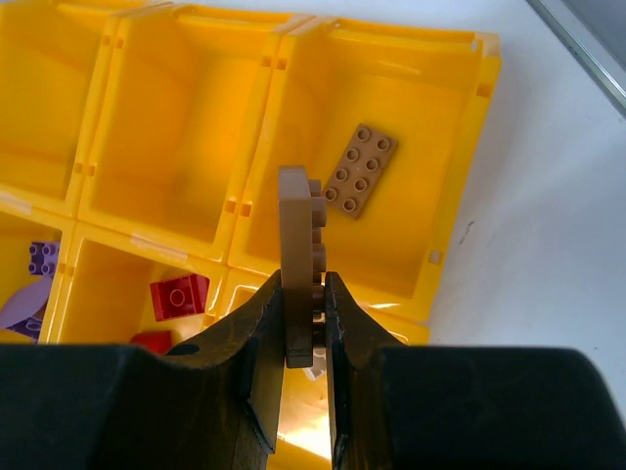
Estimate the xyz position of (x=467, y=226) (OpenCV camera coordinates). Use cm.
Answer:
(10.1, -0.4, 26.5)

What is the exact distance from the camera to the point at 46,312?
0.26m

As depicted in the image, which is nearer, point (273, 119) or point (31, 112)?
point (273, 119)

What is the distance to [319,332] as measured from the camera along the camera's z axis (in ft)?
0.43

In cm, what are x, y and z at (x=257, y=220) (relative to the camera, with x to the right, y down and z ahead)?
(-3.8, -0.7, 22.9)

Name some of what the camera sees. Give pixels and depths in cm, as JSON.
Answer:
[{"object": "flat brown brick", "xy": [359, 184], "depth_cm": 27.6}, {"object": "brown plate", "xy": [296, 264], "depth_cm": 12.2}]

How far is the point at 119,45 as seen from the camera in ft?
0.83

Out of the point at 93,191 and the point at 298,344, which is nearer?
the point at 298,344

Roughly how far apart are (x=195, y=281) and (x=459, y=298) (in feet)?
0.64

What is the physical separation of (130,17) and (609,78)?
12.61 inches

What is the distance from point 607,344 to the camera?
24.1cm

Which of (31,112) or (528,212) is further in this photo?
(31,112)

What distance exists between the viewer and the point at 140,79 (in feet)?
0.89

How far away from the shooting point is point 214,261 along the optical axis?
0.23 meters

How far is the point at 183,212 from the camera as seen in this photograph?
1.057ft

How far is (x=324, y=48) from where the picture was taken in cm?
25.4

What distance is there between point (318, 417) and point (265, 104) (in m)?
0.22

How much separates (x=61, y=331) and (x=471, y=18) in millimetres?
357
